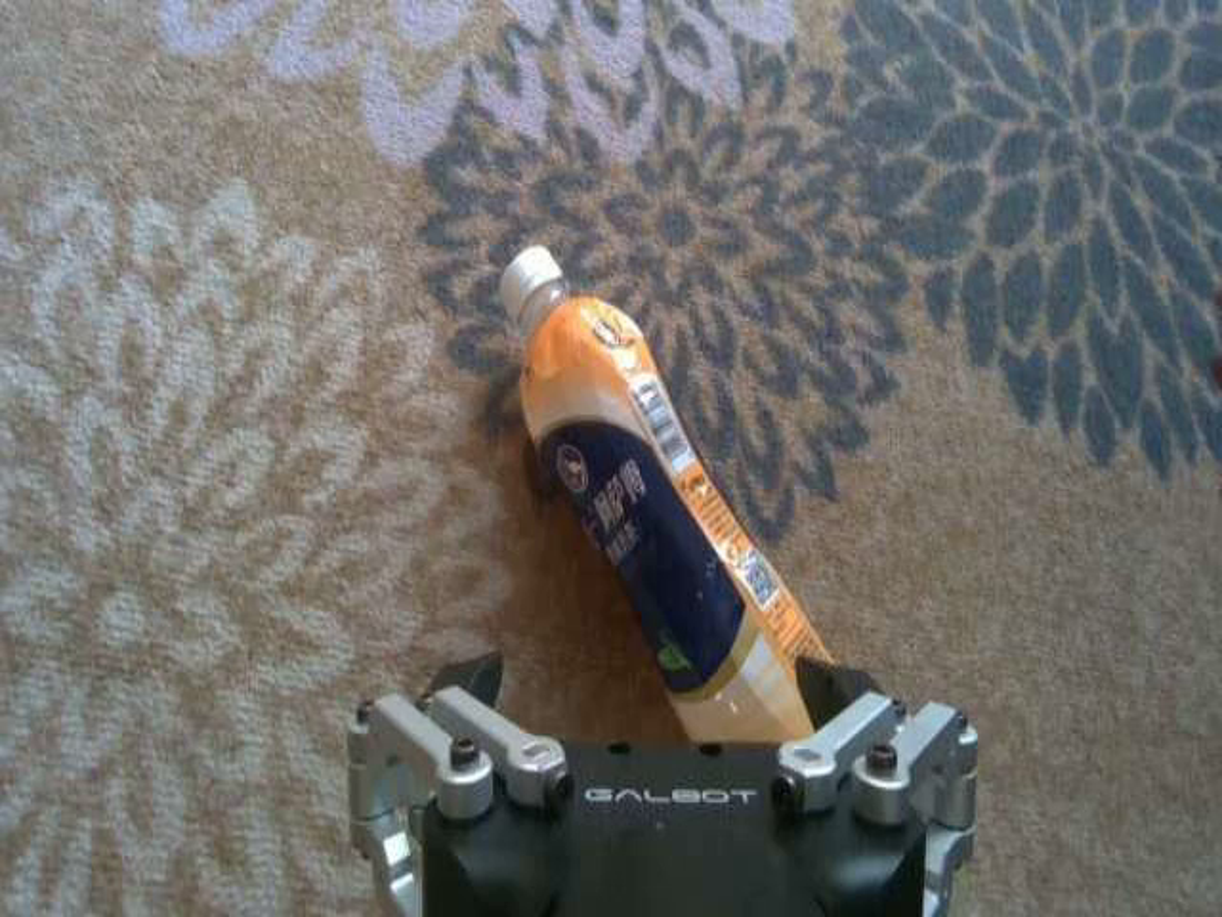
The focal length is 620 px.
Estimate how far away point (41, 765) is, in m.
0.249
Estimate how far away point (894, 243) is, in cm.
37.5
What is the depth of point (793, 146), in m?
0.381
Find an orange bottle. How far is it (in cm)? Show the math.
Location: (661, 553)
Opposite edges: (588, 536), (702, 470)
Span in pixels = sqrt((702 - 588)^2 + (536 - 470)^2) = 132 px
Real span ≈ 5.4 cm
Depth = focal length * real span / span in pixels = 620 * 5.4 / 132 = 25.4 cm
